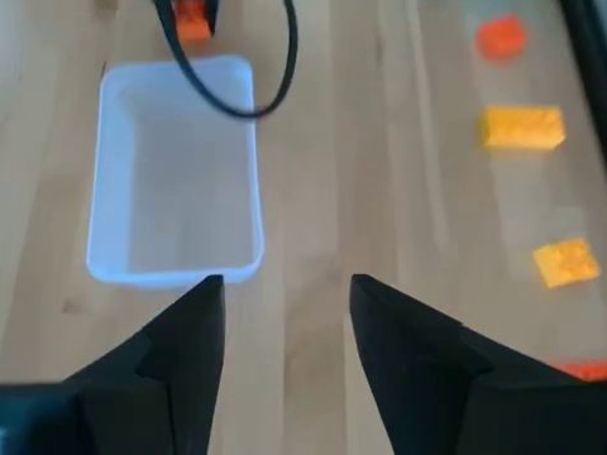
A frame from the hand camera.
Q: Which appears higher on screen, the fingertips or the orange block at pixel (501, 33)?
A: The orange block at pixel (501, 33) is higher in the photo.
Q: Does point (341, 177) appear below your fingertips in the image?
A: No.
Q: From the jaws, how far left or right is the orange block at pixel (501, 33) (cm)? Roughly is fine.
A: 23cm to the right.
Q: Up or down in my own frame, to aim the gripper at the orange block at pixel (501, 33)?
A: The gripper should go up.
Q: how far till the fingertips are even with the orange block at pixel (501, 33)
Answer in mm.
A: Around 351mm to go.
